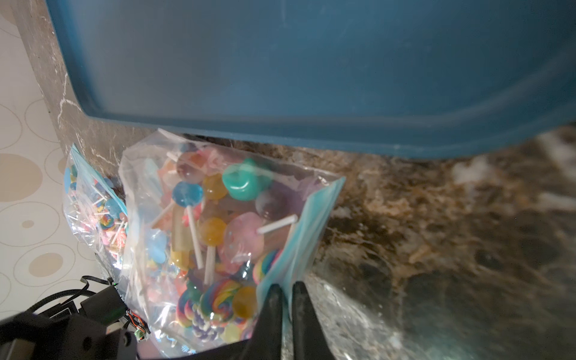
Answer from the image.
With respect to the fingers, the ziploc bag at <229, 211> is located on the left.
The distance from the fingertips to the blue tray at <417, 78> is 9.3cm.
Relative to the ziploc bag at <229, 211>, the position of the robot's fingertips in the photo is lower.
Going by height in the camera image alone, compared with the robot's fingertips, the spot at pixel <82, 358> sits lower.
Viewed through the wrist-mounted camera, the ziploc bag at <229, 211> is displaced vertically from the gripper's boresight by 2.9cm up.
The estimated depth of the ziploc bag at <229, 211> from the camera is 10.0cm.
